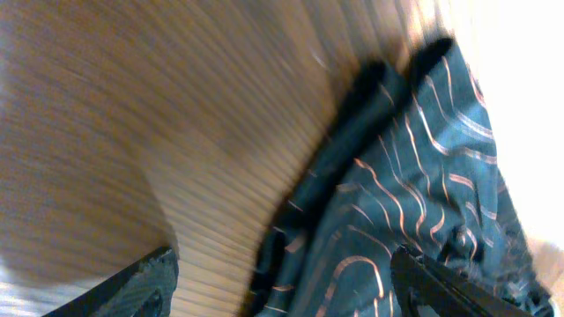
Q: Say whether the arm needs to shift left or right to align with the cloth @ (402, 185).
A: Right
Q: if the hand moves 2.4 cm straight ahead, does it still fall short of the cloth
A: Yes
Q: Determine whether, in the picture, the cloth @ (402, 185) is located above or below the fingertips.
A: Above
